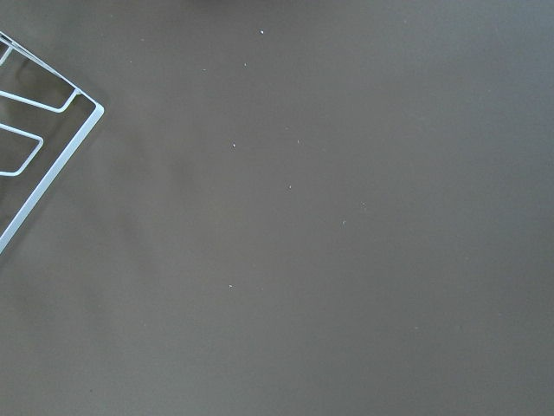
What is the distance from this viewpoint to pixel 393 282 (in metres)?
0.371

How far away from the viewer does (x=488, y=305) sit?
368 mm

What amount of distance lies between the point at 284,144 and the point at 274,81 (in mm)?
59

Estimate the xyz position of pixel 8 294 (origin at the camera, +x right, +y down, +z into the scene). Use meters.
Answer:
(-0.255, 0.079, 0.380)

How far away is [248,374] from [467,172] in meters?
0.275

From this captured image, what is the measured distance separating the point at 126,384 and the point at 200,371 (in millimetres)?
70

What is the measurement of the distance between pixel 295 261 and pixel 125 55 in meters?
0.252

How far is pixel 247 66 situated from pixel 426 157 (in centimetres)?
18.8

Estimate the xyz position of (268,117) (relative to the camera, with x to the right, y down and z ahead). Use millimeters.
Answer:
(-8, -87, 378)

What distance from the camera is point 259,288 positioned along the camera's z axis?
0.374 meters

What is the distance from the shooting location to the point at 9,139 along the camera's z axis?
383mm

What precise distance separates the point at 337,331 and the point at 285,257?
0.272ft

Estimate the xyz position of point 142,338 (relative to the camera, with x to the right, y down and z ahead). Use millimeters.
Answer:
(-126, 120, 376)

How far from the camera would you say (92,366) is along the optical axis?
37.6 centimetres

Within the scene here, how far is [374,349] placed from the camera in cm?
37.0

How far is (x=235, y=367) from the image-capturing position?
14.69 inches

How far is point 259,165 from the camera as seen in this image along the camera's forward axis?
37.7cm

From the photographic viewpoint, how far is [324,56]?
0.378 meters
